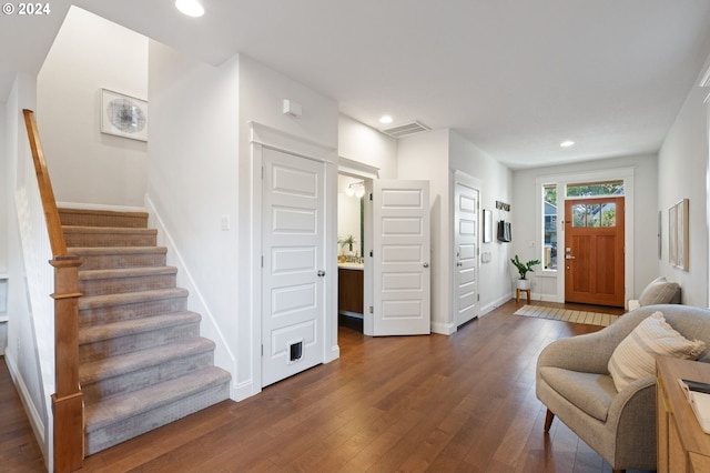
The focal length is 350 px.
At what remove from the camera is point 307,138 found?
324cm

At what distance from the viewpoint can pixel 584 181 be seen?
6.36 m

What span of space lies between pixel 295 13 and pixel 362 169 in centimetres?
223

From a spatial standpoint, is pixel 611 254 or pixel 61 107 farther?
pixel 611 254

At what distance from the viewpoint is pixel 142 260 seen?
10.9 ft

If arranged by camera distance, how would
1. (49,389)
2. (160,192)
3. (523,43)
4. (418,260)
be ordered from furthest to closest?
(418,260)
(160,192)
(523,43)
(49,389)

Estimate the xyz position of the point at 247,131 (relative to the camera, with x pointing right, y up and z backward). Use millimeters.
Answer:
(-853, 835, -2766)

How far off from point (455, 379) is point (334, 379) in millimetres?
1082

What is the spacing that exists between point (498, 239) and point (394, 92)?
3974mm

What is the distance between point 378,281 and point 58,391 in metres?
3.21

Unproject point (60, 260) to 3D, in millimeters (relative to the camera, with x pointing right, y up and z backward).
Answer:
(-1590, -129, -1874)

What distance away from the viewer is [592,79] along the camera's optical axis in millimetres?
3100

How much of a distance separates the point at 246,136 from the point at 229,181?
1.27 feet

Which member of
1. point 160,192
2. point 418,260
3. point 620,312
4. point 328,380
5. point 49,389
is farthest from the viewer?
point 620,312

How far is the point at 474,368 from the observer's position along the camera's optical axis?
133 inches

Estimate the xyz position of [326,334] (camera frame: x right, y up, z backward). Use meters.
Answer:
(-0.28, -0.98, -3.48)

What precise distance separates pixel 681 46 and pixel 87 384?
4.70m

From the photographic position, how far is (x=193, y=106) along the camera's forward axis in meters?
3.17

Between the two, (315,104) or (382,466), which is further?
(315,104)

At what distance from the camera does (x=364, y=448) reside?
210 cm

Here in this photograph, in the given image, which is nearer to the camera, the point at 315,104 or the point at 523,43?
the point at 523,43

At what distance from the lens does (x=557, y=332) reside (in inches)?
181

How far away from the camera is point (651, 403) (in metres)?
1.61
